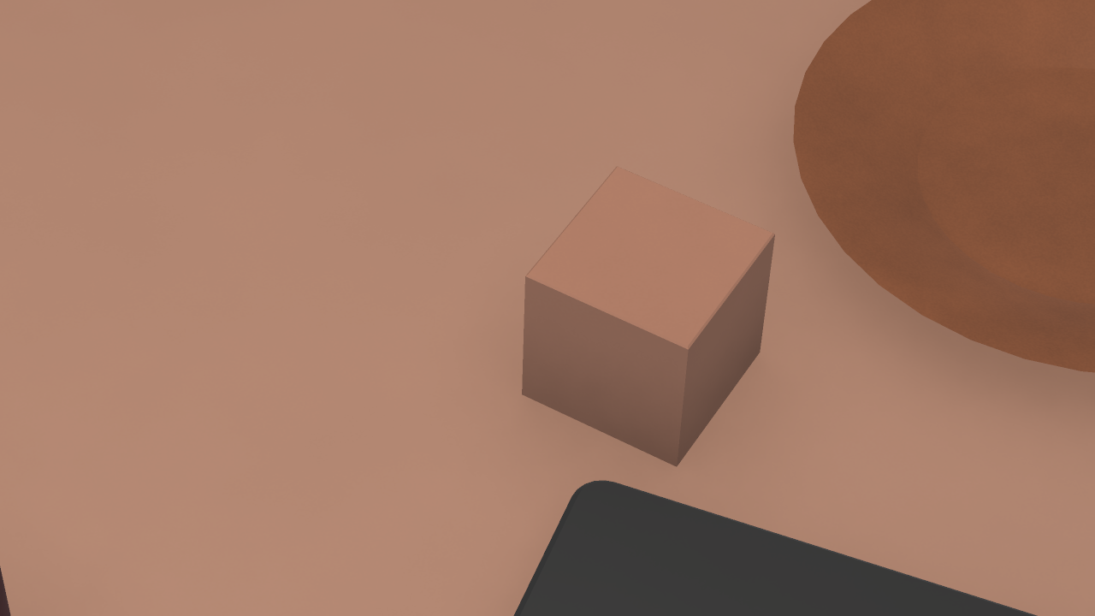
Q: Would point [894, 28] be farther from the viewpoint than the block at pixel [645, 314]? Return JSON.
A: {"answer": true}
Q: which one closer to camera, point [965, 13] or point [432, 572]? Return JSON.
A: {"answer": "point [432, 572]"}
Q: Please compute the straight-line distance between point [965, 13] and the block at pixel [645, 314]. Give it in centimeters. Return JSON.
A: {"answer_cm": 20.6}
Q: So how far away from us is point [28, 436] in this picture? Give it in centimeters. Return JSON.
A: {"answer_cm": 73.4}
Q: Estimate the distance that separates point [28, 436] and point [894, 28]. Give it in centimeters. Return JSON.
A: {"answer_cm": 30.5}
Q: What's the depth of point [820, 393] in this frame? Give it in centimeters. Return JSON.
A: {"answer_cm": 75.2}
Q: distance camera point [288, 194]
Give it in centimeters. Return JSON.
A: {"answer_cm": 80.2}
